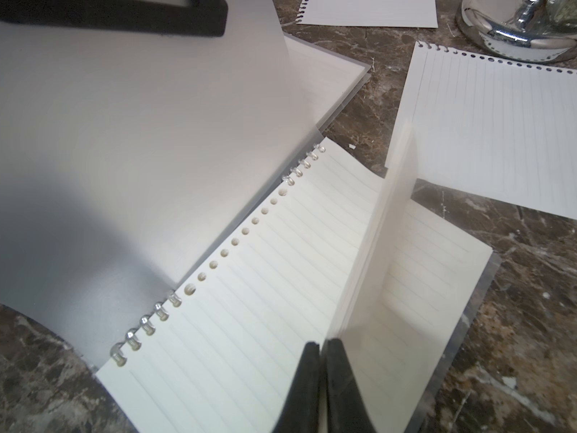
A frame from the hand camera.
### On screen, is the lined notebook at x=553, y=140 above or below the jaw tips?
above

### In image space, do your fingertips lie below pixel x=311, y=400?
no

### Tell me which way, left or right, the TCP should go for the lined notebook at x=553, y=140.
right

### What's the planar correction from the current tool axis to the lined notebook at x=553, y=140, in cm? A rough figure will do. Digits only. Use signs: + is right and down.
(20, -5)

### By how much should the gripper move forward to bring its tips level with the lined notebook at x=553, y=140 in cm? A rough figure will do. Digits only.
15

